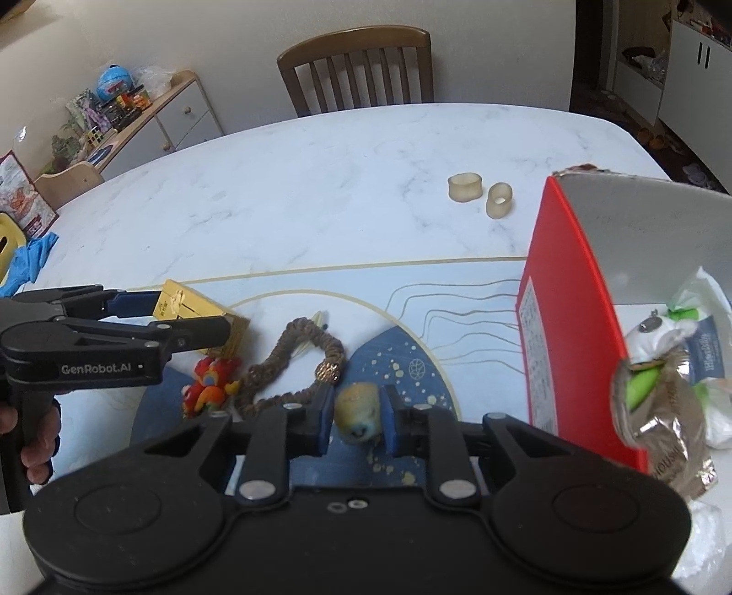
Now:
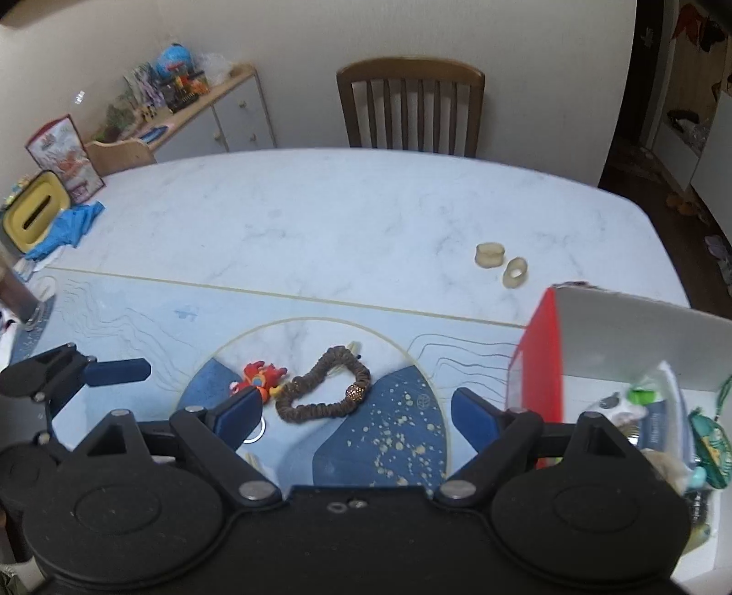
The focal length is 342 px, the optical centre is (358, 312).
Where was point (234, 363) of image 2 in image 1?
[185, 364]
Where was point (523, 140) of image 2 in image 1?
[481, 95]
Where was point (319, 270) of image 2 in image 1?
[270, 241]
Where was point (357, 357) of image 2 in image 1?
[323, 328]
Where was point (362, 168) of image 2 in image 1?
[309, 133]
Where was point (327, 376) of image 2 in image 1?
[292, 359]
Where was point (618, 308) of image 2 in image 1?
[639, 197]
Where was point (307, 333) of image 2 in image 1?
[263, 313]
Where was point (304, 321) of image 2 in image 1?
[258, 300]
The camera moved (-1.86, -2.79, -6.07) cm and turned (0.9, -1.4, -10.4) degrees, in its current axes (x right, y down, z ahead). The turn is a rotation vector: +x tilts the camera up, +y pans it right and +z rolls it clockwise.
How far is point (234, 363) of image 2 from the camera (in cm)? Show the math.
Match in image 1: (185, 364)
Lens distortion: too large to triangulate
Estimated depth ≈ 30.8 cm
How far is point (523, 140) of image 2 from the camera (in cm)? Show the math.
Match in image 1: (481, 95)
Lens distortion: too large to triangulate
Estimated depth ≈ 99.7 cm
